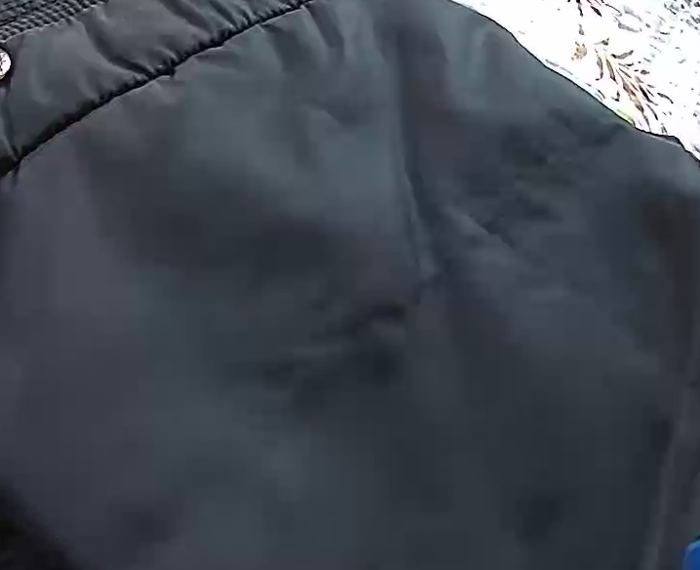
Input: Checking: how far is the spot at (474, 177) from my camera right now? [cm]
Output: 14.2 cm
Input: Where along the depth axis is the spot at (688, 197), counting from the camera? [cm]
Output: 15.8 cm
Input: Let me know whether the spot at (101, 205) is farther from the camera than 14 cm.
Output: no
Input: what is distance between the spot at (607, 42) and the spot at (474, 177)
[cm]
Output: 27.7 cm
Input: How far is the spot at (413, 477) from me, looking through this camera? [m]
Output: 0.106 m
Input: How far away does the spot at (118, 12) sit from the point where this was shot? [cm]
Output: 13.8 cm
